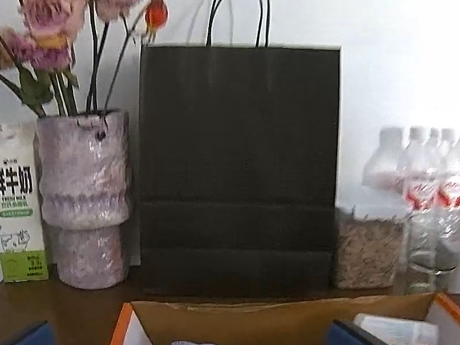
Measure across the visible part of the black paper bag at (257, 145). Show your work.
Physical size ~ 24.7 cm
Edges: (140, 144), (337, 147)
Apparent size = sqrt((337 - 140)**2 + (147 - 144)**2) = 197 px
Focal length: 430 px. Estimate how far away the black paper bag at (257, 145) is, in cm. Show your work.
Distance = focal length * physical size / apparent size = 430 * 24.7 / 197 = 53.9 cm
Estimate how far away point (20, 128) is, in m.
0.567
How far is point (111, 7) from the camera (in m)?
0.418
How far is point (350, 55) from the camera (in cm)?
57.5
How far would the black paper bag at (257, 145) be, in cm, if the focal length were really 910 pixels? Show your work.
Distance = focal length * physical size / apparent size = 910 * 24.7 / 197 = 114.1 cm
